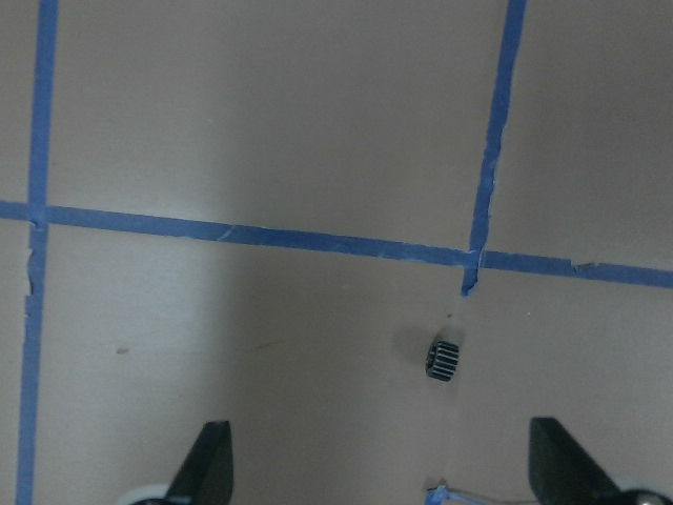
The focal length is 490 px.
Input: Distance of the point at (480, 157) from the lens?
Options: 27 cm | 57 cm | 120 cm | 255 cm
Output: 27 cm
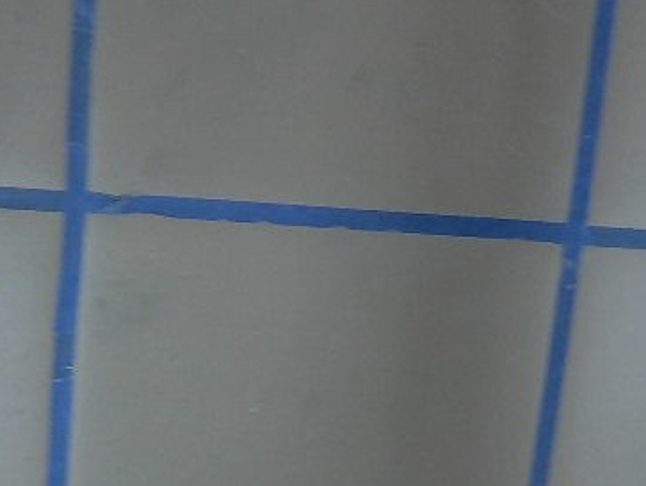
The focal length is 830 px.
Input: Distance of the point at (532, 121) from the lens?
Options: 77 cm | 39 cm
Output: 39 cm
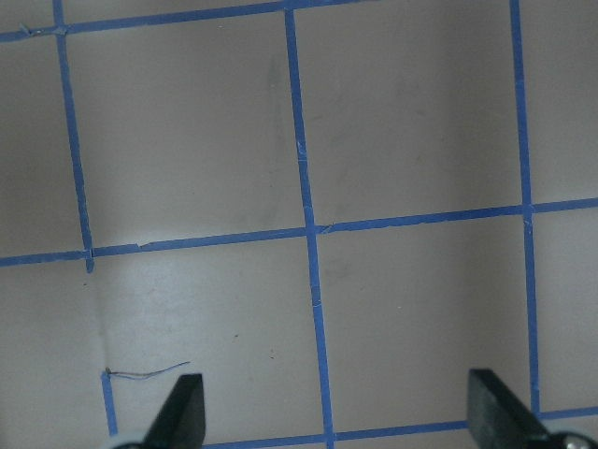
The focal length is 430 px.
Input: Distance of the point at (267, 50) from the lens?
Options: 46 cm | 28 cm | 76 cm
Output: 46 cm
